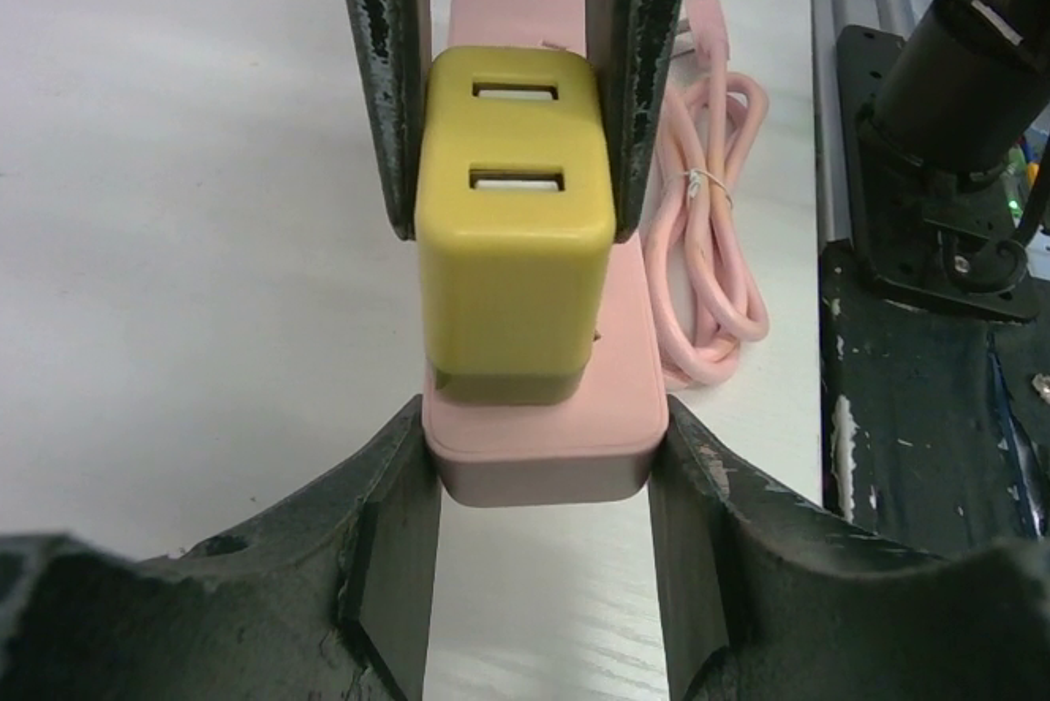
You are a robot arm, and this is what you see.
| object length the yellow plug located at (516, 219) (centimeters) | 5.6 |
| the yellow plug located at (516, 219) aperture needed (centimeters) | 2.5 |
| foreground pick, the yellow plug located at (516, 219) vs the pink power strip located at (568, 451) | yellow plug |
